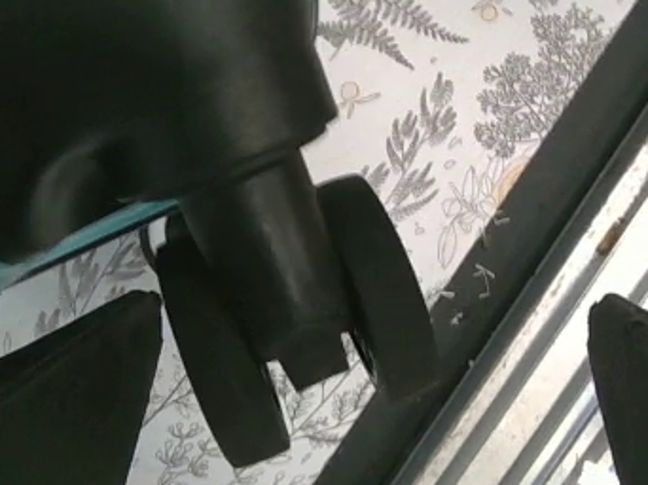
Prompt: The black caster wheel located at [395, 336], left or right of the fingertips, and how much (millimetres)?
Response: Right: 5 millimeters.

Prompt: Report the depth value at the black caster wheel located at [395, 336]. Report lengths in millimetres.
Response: 152 millimeters.

